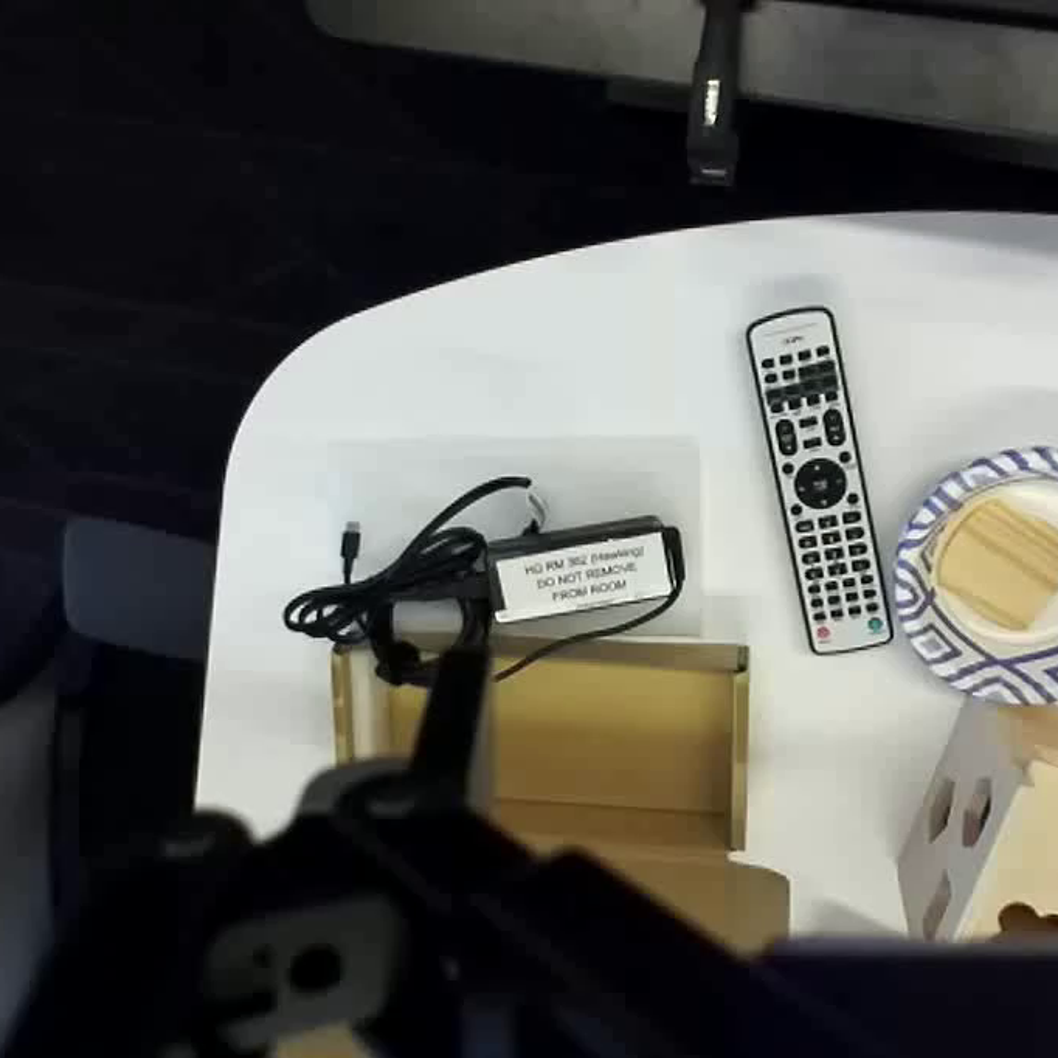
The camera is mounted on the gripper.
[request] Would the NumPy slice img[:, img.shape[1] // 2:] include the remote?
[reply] yes
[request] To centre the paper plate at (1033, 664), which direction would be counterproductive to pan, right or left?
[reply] left
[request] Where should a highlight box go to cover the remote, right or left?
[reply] right
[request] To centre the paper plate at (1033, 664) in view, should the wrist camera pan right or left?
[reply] right
